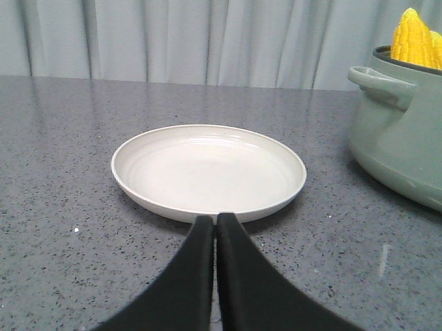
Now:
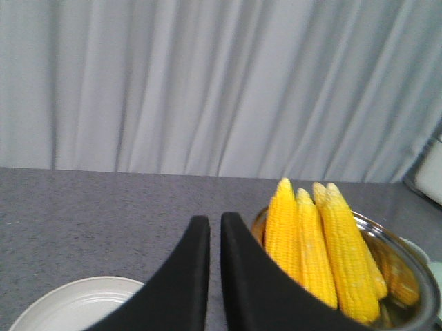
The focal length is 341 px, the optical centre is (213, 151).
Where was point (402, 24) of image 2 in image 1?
out of view
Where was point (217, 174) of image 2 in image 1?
[312, 87]
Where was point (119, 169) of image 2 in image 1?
[209, 82]
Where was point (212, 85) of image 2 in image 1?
out of view
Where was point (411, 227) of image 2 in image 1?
out of view
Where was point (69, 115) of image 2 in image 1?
[160, 23]
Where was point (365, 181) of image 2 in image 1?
out of view
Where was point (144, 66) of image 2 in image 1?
out of view
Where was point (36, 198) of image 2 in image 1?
[134, 96]
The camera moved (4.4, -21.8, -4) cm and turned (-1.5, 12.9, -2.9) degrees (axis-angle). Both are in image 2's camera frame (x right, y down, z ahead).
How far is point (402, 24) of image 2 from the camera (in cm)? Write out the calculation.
Match in image 1: out of view, so can't triangulate
Estimated depth ≈ 76.9 cm
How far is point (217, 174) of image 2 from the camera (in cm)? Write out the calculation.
Match in image 1: (312, 87)
Lens distortion: small
Corrected for the turn = (312, 87) rotated by (1.5, -12.9, 2.9) degrees = (236, 83)
Parallax in y = 83 - 174 = -91 px
Pixels from centre = 83 - 151 = -68 px
Depth = (focal length * move down - pixels from centre * move ahead) / parallax = (341 * (-21.8) - (-68) * (-4)) / (-91) = (-7433.8 - 272) / (-91) = -7705.8 / (-91) = 84.7 cm
